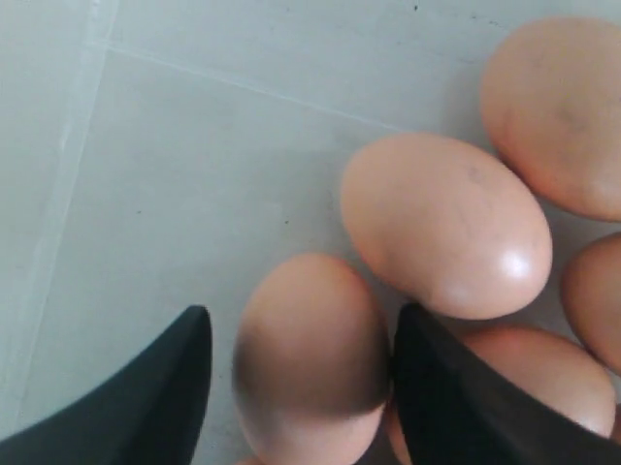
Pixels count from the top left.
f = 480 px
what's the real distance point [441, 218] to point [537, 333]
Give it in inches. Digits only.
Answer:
1.8
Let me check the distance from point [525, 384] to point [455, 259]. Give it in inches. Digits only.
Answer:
1.4
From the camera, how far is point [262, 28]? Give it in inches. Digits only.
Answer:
5.9
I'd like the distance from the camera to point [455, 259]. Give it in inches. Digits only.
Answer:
4.2
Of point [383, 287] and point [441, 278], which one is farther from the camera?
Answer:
point [383, 287]
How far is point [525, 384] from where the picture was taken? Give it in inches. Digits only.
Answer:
4.5
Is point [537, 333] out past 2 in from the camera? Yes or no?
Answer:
Yes.
